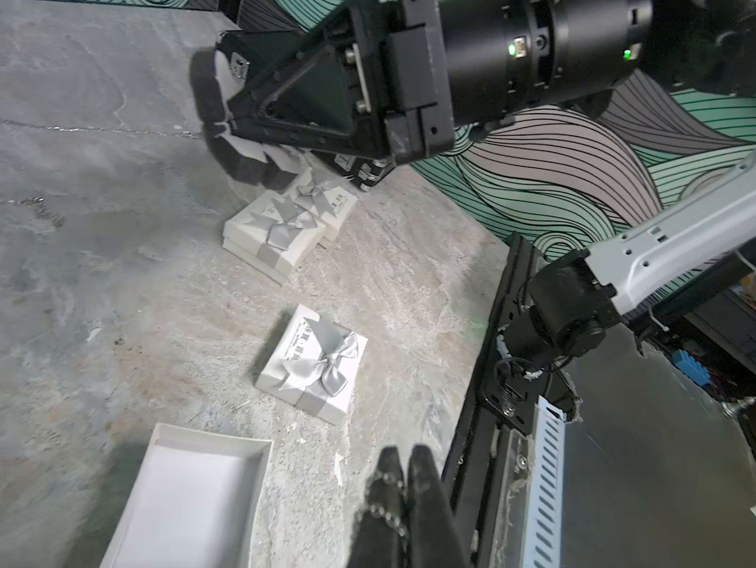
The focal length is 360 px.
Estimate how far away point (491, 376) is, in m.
0.412
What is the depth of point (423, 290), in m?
0.463
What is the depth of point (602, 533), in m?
0.362
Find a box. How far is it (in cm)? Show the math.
Position in the image: (190, 511)
Edges: (130, 494), (254, 517)
Size in pixels = √((254 − 130)² + (517 − 494)²) = 126 px
Physical size ≈ 7.5 cm
Distance from the camera = focal length × physical size ÷ size in pixels = 360 × 7.5 ÷ 126 = 21.4 cm
